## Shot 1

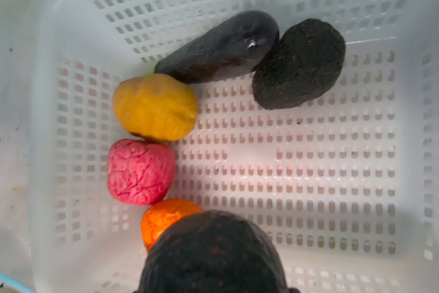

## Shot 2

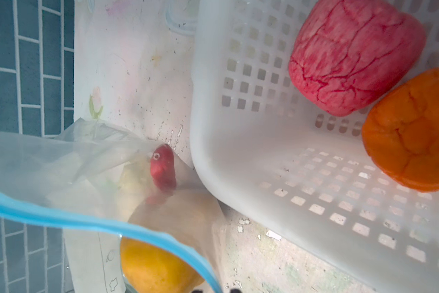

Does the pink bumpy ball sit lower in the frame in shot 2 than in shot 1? no
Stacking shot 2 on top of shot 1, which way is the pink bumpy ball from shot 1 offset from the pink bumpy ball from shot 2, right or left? left
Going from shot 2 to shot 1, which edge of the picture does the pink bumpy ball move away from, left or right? right
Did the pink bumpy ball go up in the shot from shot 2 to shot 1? no
